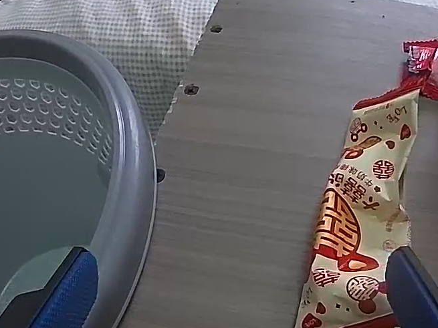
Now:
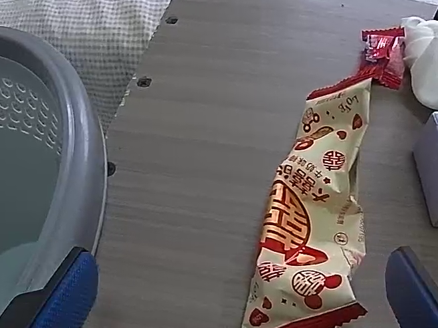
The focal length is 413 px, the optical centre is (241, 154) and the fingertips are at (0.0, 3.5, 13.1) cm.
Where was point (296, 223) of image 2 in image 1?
[347, 230]
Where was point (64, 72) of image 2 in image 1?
[110, 77]
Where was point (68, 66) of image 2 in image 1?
[114, 71]
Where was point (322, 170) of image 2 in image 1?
[373, 179]
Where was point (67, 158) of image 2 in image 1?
[118, 163]
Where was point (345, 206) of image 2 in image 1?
[394, 214]
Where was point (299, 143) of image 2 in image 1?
[348, 152]
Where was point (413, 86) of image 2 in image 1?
out of view
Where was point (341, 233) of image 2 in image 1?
[389, 240]
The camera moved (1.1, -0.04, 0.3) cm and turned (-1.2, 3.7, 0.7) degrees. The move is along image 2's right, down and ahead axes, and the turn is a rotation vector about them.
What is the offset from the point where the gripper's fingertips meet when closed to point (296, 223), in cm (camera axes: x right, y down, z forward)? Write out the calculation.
Match in image 1: (347, 230)
Lens distortion: too large to triangulate
Depth by eye: about 15.9 cm
Right of the camera = (x - centre x) * depth / focal length = (296 - 241) * 15.9 / 413 = 2.1 cm
Down from the camera = (y - centre y) * depth / focal length = (223 - 154) * 15.9 / 413 = 2.7 cm
Offset = (right, down, depth) - fingertips = (2.1, 2.7, 15.9) - (0.0, 3.5, 13.1) = (2.1, -0.8, 2.8) cm
Between the fingers? no
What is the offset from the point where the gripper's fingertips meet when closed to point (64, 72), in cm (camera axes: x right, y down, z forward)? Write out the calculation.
Match in image 1: (110, 77)
Lens distortion: too large to triangulate
Depth by eye: about 20.2 cm
Right of the camera: about -9.4 cm
Down from the camera: about -4.3 cm
Offset = (right, down, depth) - fingertips = (-9.4, -4.3, 20.2) - (0.0, 3.5, 13.1) = (-9.4, -7.8, 7.1) cm
Between the fingers? no
